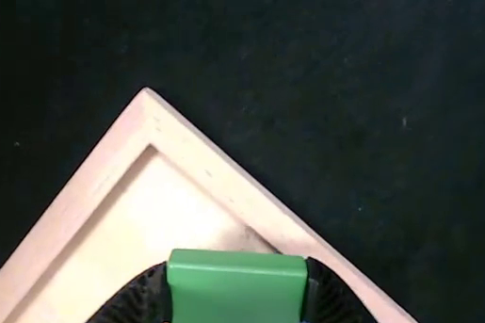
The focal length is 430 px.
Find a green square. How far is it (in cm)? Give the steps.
Position in the image: (236, 300)
Endpoints: (173, 305), (298, 315)
Span in pixels = √((298 − 173)² + (315 − 305)²) = 125 px
Actual span ≈ 3.5 cm
Distance = focal length × actual span ÷ span in pixels = 430 × 3.5 ÷ 125 = 12.0 cm
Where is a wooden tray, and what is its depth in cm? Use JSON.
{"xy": [154, 190], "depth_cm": 13.2}
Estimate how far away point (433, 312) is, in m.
0.15
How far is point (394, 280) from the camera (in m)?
0.15
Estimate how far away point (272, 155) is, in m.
0.13
